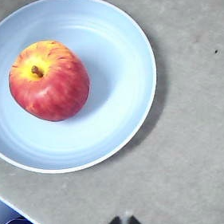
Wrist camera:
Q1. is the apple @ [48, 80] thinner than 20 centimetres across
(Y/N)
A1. Y.

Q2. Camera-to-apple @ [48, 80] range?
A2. 32.3 centimetres.

